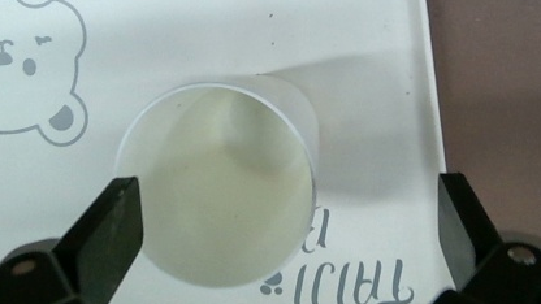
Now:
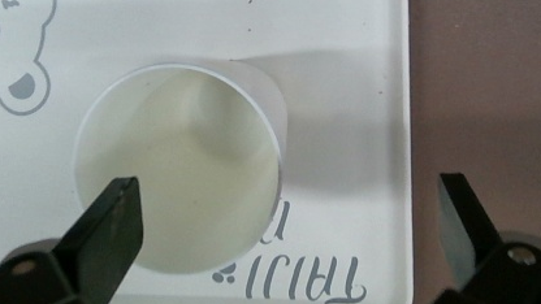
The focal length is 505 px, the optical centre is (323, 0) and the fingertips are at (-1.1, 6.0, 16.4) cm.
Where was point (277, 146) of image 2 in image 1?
[309, 155]
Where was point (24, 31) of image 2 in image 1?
[58, 65]
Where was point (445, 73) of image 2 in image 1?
[470, 68]
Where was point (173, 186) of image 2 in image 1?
[212, 203]
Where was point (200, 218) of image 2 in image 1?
[242, 232]
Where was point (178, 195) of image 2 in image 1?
[218, 211]
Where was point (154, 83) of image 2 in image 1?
[185, 104]
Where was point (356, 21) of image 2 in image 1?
[377, 24]
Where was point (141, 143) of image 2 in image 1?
[178, 164]
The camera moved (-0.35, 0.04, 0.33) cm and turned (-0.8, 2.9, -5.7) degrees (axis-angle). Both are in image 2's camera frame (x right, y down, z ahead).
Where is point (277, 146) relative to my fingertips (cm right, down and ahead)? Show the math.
In image 1: (309, 155)
Lens distortion: small
Without the rotation = (309, 155) rotated by (0.8, -2.9, 5.7) degrees = (269, 144)
Disparity in x = 269 - 277 = -8 px, too small to triangulate
Depth by eye: about 18.0 cm
Right of the camera = (x - centre x) * depth / focal length = (277 - 323) * 18.0 / 505 = -1.6 cm
Down from the camera = (y - centre y) * depth / focal length = (146 - 0) * 18.0 / 505 = 5.2 cm
From the fingertips = (right, down, depth) - fingertips = (-1.6, 5.2, 18.0) - (-1.1, 6.0, 16.4) = (-0.5, -0.8, 1.6) cm
Between the fingers? no
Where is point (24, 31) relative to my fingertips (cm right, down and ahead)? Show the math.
In image 1: (58, 65)
Lens distortion: small
Without the rotation = (58, 65) rotated by (0.8, -2.9, 5.7) degrees = (20, 31)
Disparity in x = 20 - 24 = -4 px, too small to triangulate
Depth by eye: about 26.8 cm
Right of the camera = (x - centre x) * depth / focal length = (24 - 323) * 26.8 / 505 = -15.9 cm
Down from the camera = (y - centre y) * depth / focal length = (31 - 0) * 26.8 / 505 = 1.6 cm
From the fingertips = (right, down, depth) - fingertips = (-15.9, 1.6, 26.8) - (-1.1, 6.0, 16.4) = (-14.8, -4.4, 10.4) cm
Between the fingers? no
